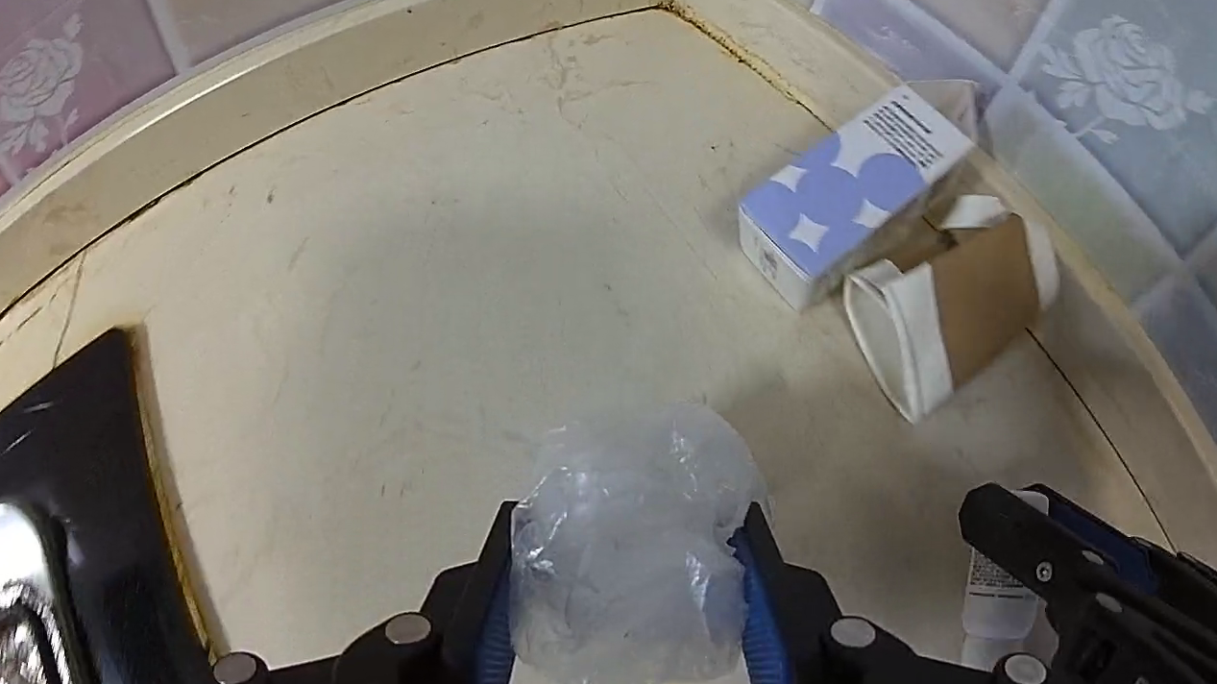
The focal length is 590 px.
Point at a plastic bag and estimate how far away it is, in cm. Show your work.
Location: (625, 572)
Opposite edges: (512, 547), (727, 547)
Span in the image = 727 − 512 = 215 px
Real span ≈ 3.8 cm
Distance = focal length × real span ÷ span in the image = 590 × 3.8 ÷ 215 = 10.4 cm
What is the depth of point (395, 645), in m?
0.070
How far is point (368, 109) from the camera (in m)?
0.233
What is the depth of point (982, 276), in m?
0.175
